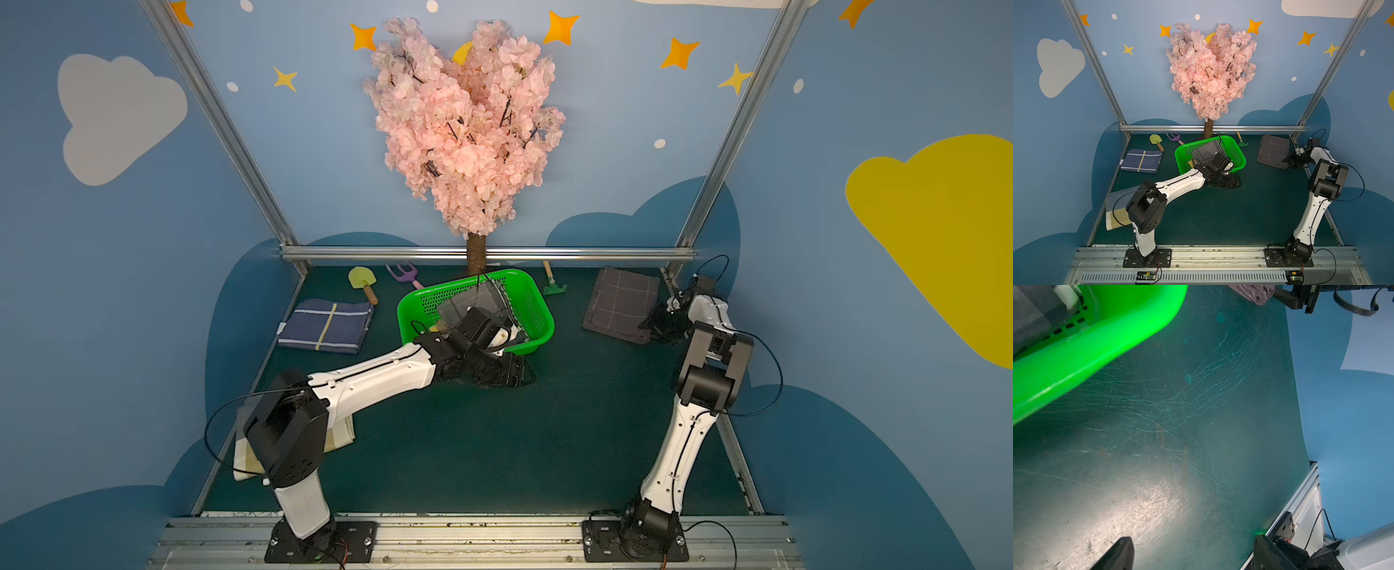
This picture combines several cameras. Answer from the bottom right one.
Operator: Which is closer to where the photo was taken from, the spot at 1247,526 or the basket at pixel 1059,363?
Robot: The basket at pixel 1059,363, it seems.
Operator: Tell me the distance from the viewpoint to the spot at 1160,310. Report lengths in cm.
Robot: About 10.8 cm.
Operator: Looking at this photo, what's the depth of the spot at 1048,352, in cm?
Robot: 7.6 cm, roughly.
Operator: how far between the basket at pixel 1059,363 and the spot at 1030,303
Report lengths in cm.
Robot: 8.6 cm or so.
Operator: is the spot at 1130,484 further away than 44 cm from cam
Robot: No
